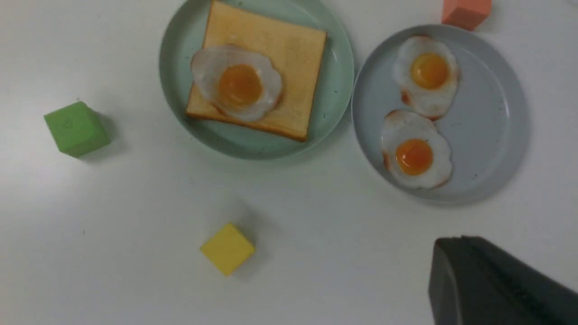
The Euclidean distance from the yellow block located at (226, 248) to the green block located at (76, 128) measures 16 centimeters.
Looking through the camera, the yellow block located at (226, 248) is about 36 centimeters away.
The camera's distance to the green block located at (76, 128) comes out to 35 centimeters.
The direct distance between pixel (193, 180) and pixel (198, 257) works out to 7 centimeters.
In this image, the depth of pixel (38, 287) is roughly 36 centimeters.
